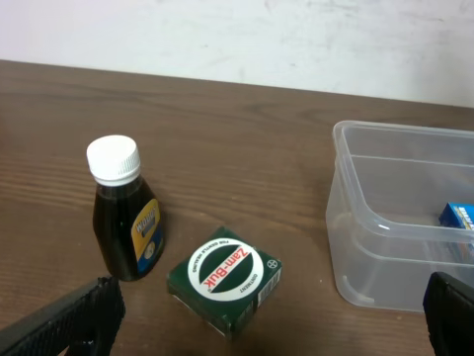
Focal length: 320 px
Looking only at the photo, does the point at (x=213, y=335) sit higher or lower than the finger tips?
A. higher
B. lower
B
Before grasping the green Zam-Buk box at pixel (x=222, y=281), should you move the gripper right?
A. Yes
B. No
B
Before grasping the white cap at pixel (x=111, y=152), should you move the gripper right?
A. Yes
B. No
B
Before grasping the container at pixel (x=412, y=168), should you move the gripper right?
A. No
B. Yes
B
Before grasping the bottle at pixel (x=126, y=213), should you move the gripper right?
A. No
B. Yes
A
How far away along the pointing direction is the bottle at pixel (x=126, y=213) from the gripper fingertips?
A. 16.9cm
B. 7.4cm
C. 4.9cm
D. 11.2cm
D
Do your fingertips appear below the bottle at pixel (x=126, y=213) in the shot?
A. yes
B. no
A
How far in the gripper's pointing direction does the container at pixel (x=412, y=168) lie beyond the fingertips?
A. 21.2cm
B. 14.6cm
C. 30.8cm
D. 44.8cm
A
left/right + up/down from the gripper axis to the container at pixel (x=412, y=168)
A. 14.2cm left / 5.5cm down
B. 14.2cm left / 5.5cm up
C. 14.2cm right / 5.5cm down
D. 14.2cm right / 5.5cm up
C
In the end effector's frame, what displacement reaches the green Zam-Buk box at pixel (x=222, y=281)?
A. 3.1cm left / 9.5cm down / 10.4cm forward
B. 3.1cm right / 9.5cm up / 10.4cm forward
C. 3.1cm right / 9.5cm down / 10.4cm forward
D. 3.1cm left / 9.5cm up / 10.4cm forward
A
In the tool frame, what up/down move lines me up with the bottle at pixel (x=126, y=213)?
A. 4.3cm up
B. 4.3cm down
B
